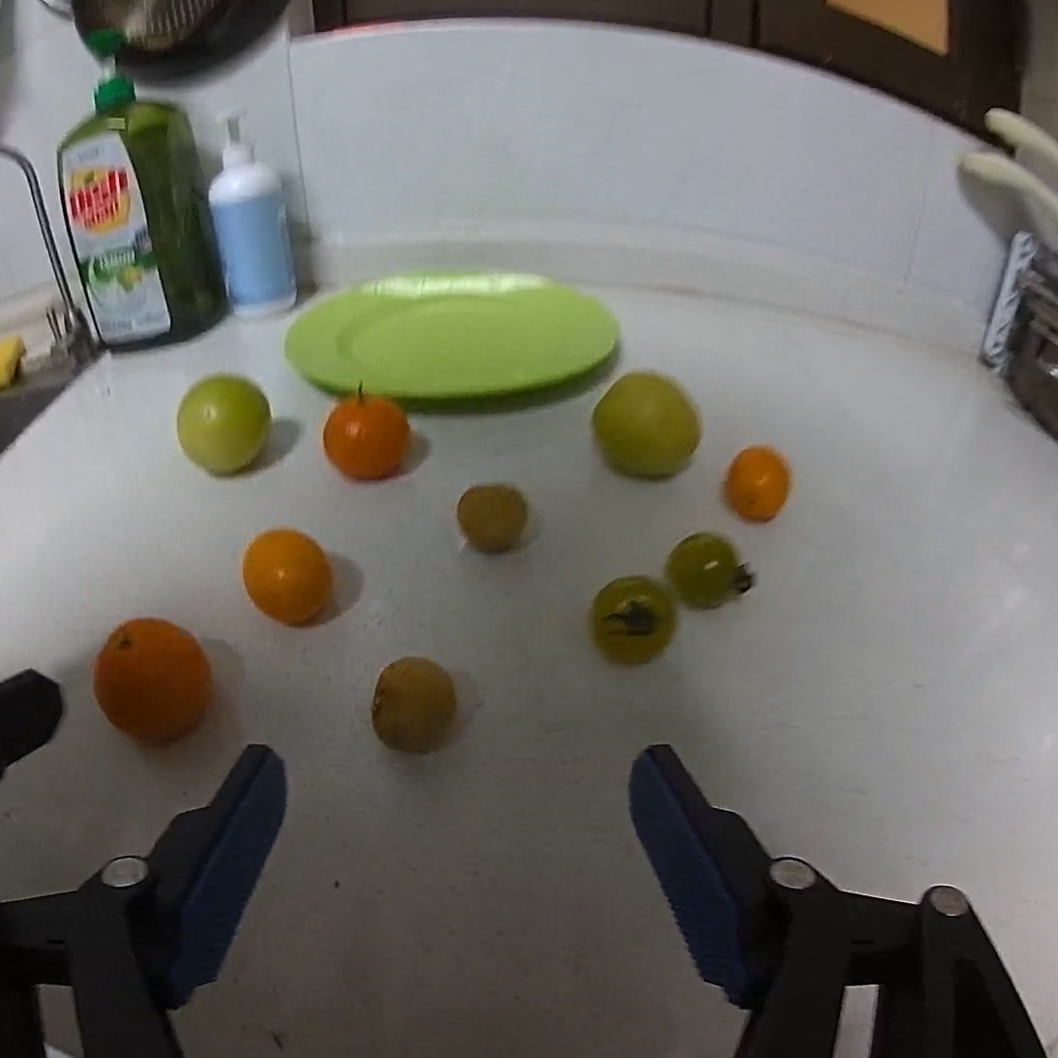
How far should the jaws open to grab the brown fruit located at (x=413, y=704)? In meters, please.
Around 0.025 meters, I'd say.
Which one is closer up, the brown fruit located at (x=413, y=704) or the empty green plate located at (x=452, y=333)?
The brown fruit is in front.
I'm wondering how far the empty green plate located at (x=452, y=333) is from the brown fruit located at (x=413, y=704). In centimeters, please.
roughly 30.3 centimeters
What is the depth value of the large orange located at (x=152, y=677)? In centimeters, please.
The camera is 16.6 centimeters from the large orange located at (x=152, y=677).
